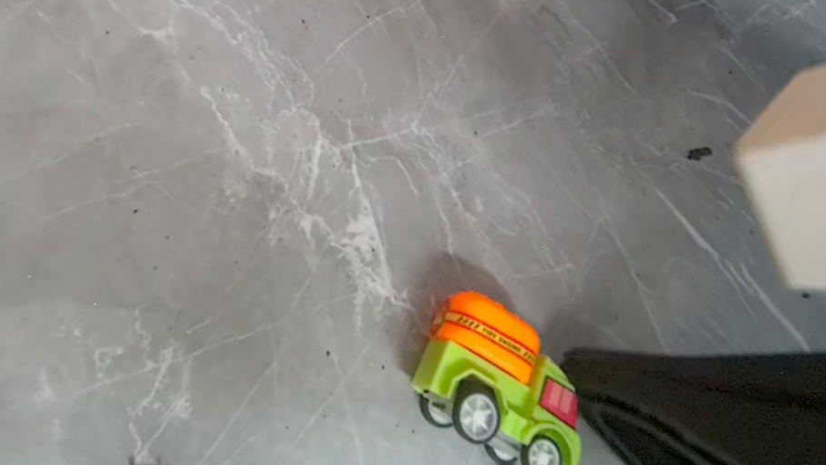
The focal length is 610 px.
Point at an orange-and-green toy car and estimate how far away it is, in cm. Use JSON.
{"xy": [491, 388], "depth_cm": 17.0}
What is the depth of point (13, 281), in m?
0.179
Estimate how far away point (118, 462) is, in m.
0.174
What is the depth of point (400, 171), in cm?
20.8
